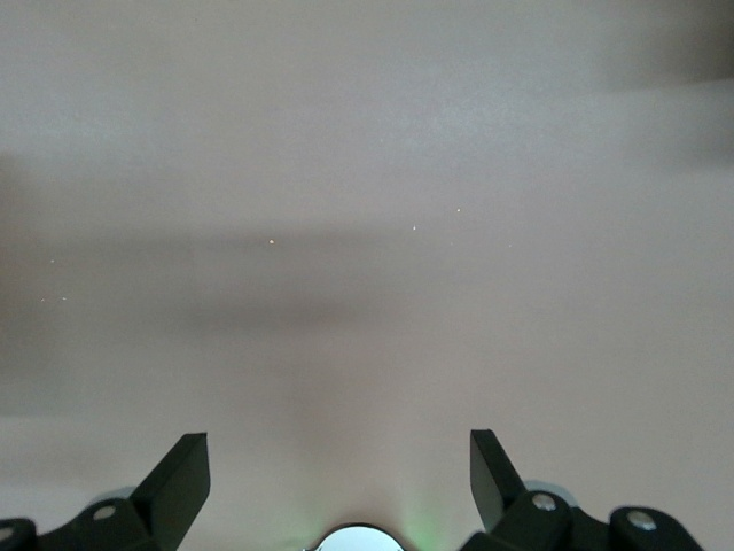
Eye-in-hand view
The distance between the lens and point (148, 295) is 618 mm.
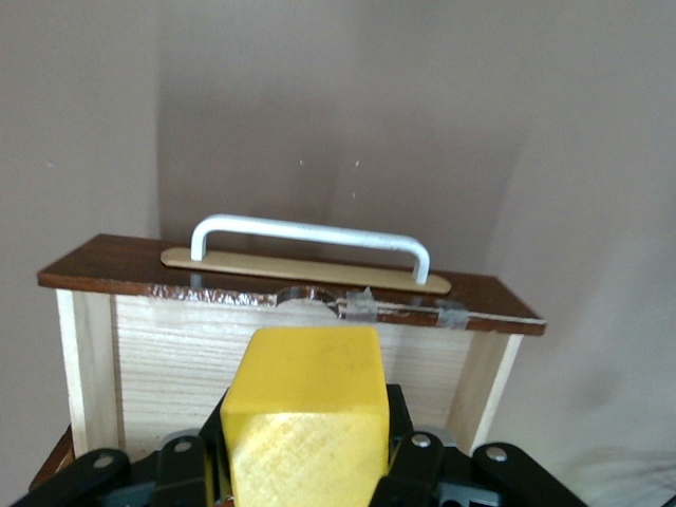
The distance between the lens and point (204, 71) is 357 mm.
